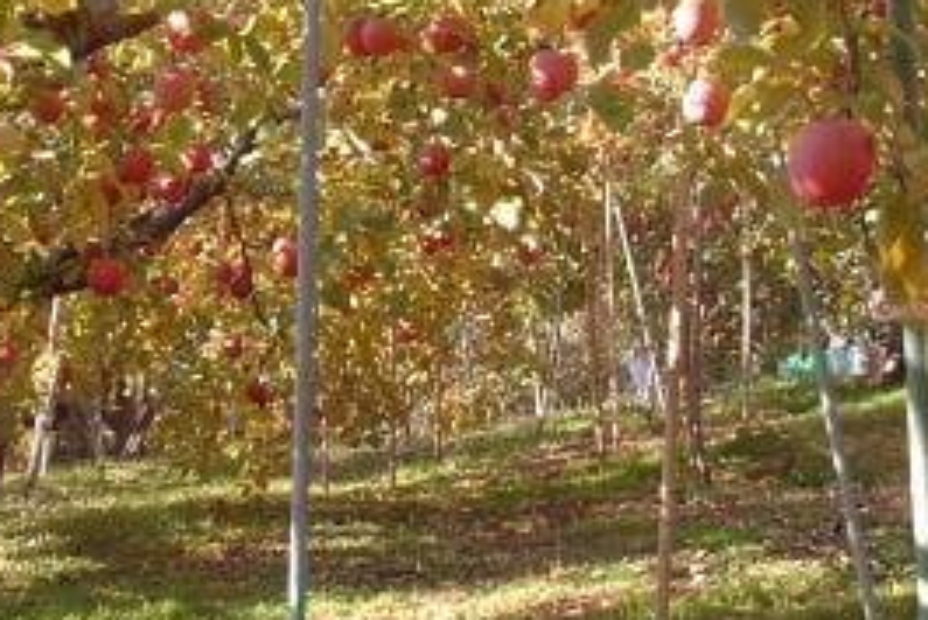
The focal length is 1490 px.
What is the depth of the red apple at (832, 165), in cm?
168.8
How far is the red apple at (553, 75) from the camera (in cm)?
375.0
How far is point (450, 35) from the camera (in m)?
4.43
